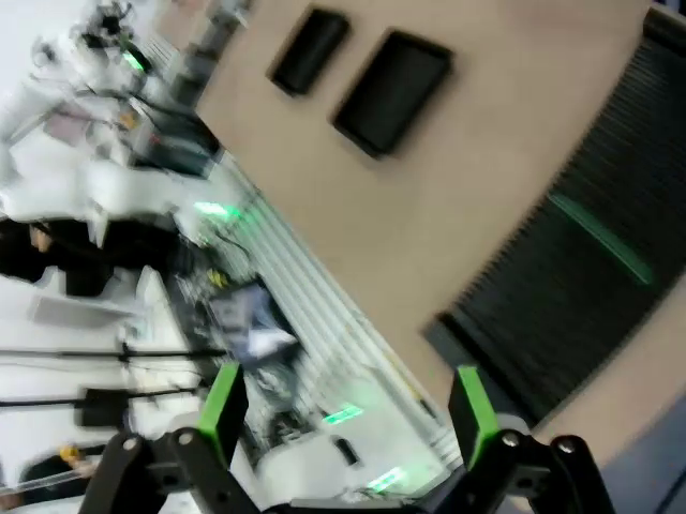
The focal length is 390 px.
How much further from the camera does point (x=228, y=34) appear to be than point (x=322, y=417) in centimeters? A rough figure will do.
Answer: ~117 centimetres
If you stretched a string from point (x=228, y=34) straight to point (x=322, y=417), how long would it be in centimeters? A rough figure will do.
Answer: ~215 centimetres
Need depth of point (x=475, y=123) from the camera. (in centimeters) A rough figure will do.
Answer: ~45 centimetres
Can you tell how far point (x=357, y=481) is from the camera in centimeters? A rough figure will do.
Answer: ~53 centimetres
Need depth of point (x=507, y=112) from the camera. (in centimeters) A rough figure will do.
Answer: ~43 centimetres
